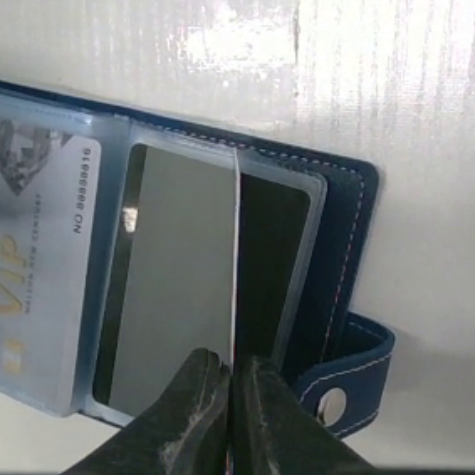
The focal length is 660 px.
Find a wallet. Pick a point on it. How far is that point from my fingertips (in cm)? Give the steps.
Where the fingertips would meet: pixel (232, 373), depth ≈ 14.9 cm
Wallet: pixel (54, 210), depth ≈ 19.4 cm
Ahead = object depth − fingertip depth = 19.4 − 14.9 = 4.5 cm
Right of the fingertips ≈ -5.3 cm
Down from the fingertips ≈ -4.3 cm
Total distance = √(ahead² + right² + down²) = √(4.5² + (-5.3)² + (-4.3)²) = 8.2 cm
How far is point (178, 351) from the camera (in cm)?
19.2
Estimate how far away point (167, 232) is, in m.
0.187
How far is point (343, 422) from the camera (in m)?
0.170
